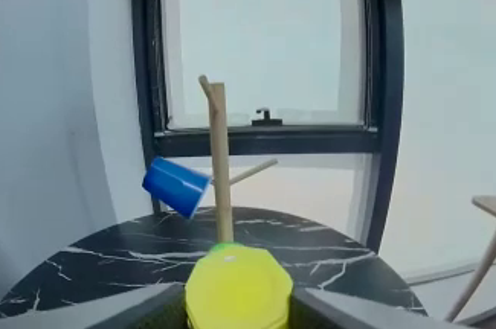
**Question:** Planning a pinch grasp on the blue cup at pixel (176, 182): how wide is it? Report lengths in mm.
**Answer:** Approximately 52 millimeters.

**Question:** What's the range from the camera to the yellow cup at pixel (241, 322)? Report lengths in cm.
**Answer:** Approximately 9.4 centimeters.

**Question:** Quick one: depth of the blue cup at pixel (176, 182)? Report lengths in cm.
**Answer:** Approximately 27.8 centimeters.

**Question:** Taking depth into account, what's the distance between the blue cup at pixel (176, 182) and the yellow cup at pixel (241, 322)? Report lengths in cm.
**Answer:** Approximately 20.9 centimeters.

